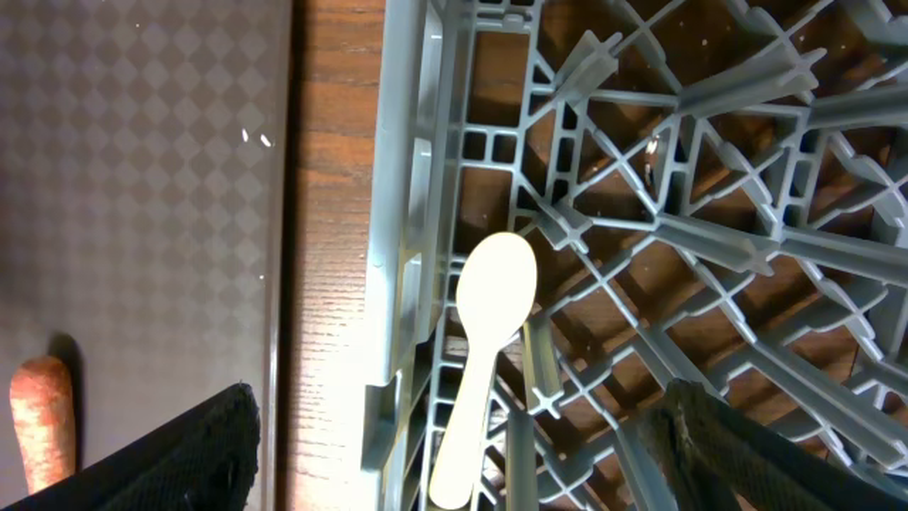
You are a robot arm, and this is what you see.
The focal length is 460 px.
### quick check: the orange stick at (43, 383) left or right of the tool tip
left

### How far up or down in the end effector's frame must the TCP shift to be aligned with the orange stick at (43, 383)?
down 10.2 cm

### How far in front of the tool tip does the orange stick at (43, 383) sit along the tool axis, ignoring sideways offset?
12.9 cm

